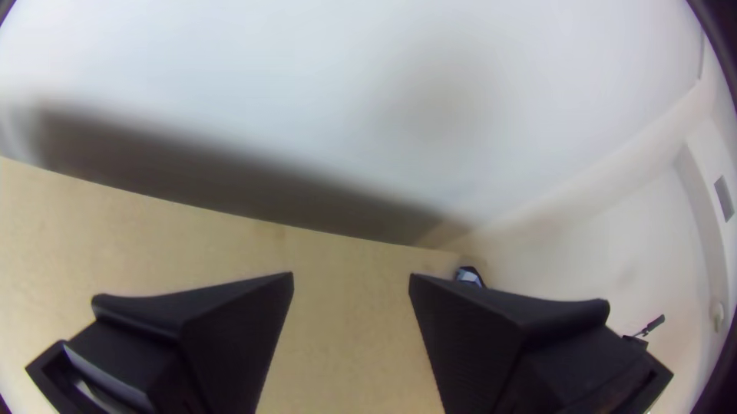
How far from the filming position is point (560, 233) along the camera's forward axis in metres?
0.786

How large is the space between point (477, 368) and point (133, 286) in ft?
0.926

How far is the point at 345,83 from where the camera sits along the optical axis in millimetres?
365

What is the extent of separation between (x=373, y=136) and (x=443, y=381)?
0.451 m

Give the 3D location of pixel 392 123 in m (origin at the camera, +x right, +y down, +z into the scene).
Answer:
(0.076, -0.158, 0.450)

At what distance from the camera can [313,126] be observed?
43.8 cm

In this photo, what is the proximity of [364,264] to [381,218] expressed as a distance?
0.421 metres

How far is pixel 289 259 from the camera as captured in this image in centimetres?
31.9

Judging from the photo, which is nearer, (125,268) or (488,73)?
(125,268)

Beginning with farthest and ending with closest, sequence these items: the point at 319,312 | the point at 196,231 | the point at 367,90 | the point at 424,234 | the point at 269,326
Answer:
the point at 424,234 → the point at 367,90 → the point at 319,312 → the point at 196,231 → the point at 269,326

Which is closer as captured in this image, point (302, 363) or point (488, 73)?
point (302, 363)

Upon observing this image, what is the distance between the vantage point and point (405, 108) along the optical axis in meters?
0.419

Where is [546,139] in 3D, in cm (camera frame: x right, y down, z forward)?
(48.2, -17.9, 49.9)

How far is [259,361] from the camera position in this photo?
0.071m

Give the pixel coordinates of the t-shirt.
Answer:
(468, 277)

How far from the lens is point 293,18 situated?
0.256m

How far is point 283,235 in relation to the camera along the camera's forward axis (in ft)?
1.081

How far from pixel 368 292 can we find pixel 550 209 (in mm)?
847
